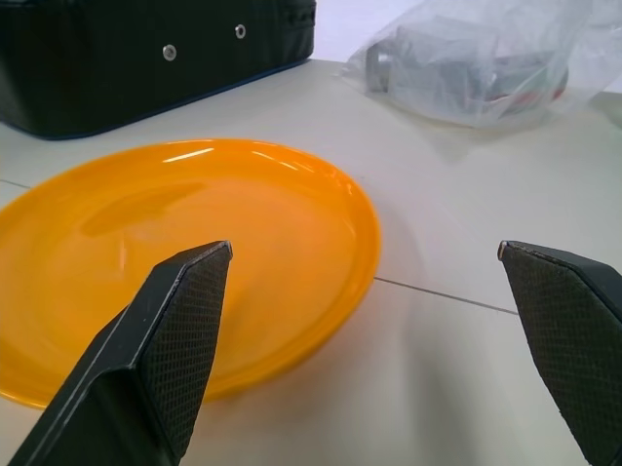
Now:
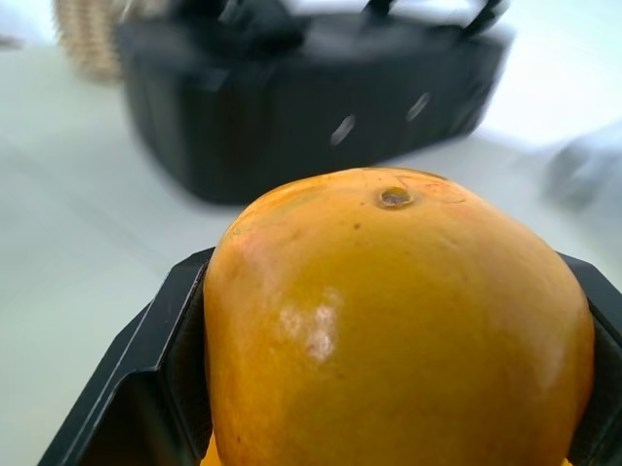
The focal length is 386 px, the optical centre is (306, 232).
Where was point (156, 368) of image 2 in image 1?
on the gripper
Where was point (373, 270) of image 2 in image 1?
out of view
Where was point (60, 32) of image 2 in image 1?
out of view
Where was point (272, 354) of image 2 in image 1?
out of view
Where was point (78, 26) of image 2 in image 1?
out of view
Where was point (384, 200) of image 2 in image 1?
out of view
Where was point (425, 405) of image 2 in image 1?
out of view
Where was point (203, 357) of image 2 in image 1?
on the gripper
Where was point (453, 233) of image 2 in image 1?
out of view
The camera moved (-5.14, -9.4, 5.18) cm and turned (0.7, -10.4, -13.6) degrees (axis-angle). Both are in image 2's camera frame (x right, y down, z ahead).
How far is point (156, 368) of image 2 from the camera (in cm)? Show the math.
In image 1: it moves with the camera, so can't triangulate
Estimated depth ~ 5.8 cm
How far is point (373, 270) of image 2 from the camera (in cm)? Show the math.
In image 1: out of view, so can't triangulate
Estimated depth ~ 5.6 cm
